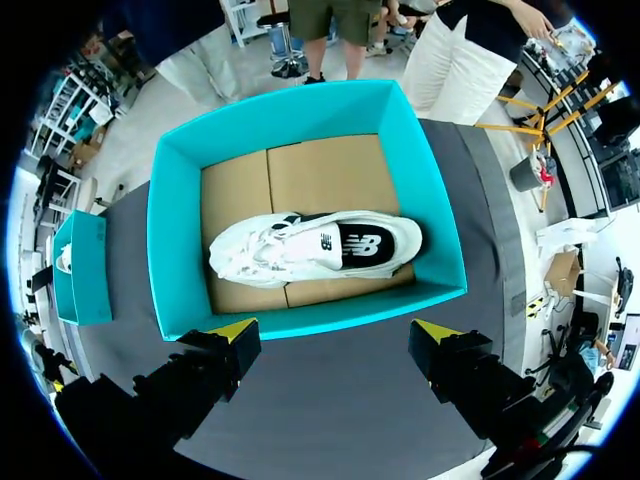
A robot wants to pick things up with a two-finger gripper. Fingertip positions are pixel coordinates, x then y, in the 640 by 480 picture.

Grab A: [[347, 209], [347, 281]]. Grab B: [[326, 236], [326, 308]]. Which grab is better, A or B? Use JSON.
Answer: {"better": "A", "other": "finger_hits_object"}

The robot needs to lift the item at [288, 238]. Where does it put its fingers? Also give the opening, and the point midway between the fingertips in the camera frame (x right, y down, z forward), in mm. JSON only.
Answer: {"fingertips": [[313, 215], [314, 284]], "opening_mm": 86, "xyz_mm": [-27, 4, 258]}

